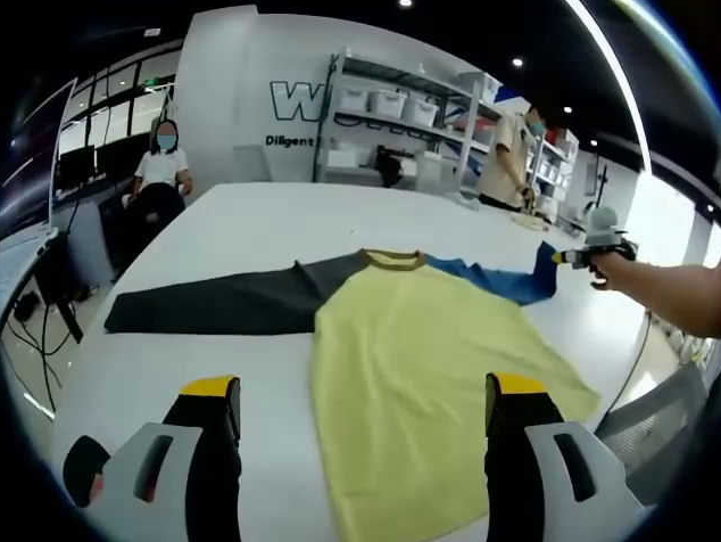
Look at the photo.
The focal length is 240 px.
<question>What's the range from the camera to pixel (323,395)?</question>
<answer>approximately 19.6 cm</answer>
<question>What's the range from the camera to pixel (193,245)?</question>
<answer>approximately 39.7 cm</answer>
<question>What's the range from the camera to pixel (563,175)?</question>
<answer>approximately 309.4 cm</answer>
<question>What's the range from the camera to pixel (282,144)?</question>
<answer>approximately 223.3 cm</answer>
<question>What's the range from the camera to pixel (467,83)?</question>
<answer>approximately 208.3 cm</answer>
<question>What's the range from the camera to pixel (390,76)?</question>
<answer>approximately 197.1 cm</answer>
